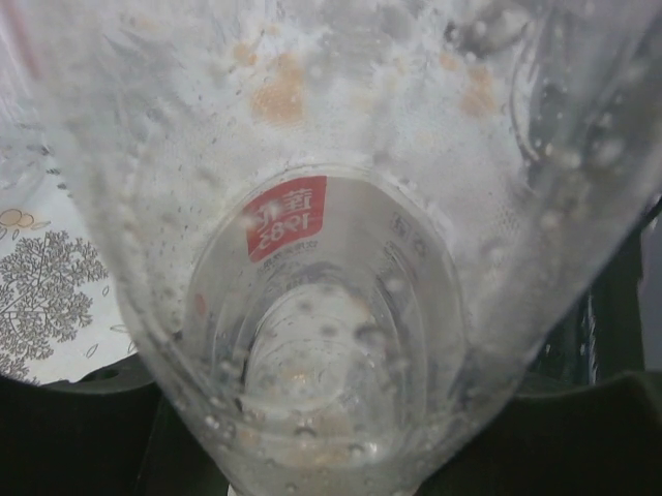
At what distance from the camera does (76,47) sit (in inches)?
11.11

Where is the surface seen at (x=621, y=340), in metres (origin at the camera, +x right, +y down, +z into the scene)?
(0.245, 0.073, 0.330)

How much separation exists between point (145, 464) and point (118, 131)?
10.03 inches

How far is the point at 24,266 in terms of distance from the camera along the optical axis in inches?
8.44

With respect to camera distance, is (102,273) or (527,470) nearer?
(527,470)

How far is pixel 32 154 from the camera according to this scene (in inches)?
9.51

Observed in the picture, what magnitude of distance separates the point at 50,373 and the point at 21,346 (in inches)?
0.78

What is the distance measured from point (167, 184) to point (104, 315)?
9.2cm

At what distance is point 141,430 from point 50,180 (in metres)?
0.228

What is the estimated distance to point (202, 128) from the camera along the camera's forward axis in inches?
10.97

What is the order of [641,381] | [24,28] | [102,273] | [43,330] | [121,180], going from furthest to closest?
[24,28] → [121,180] → [102,273] → [43,330] → [641,381]

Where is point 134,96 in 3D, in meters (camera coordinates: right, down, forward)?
(-0.130, -0.108, 0.279)

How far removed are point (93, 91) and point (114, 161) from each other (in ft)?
0.185

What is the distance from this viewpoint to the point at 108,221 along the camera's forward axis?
24.7cm

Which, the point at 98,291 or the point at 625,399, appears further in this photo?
the point at 98,291

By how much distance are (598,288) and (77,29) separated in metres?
0.461

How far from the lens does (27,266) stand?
215 mm

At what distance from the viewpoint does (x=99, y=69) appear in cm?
28.0

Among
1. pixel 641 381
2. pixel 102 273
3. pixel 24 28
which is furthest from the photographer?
pixel 24 28

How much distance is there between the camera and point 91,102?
0.272 metres

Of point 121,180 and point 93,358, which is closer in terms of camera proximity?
point 93,358

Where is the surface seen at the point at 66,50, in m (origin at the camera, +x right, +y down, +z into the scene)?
(-0.179, -0.141, 0.280)

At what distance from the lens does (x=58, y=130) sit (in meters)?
0.261
